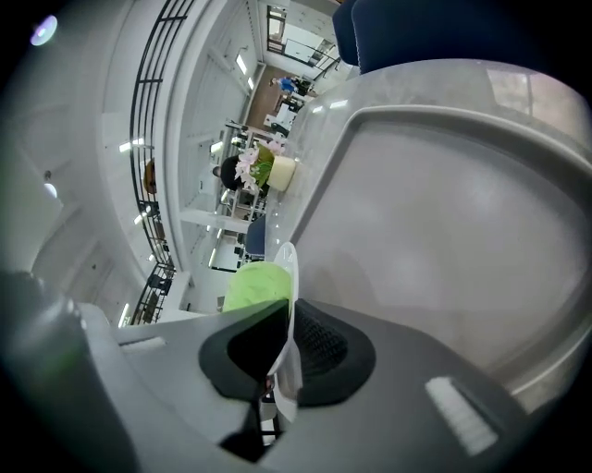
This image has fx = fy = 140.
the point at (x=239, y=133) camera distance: 210.6 centimeters
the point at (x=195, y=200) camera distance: 387.4 centimeters
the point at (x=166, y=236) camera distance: 298.7 centimeters
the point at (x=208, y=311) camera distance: 416.3 centimeters
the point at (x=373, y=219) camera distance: 12.3 centimeters
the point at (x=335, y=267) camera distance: 16.2 centimeters
